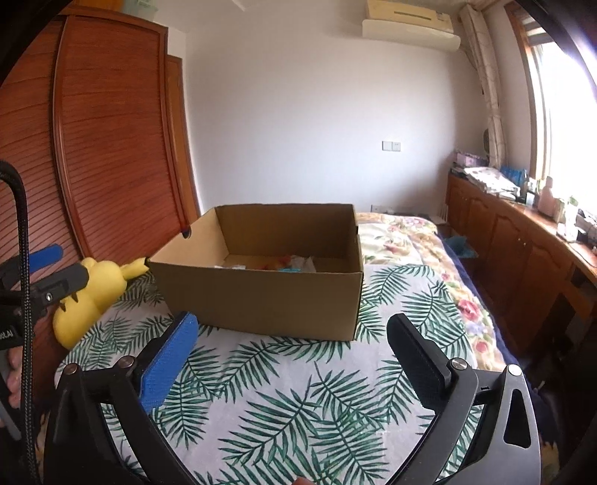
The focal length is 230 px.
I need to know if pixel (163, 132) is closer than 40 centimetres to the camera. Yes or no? No
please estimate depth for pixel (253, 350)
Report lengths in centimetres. About 29.5 centimetres
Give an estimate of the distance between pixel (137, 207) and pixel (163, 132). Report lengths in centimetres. About 45.6 centimetres
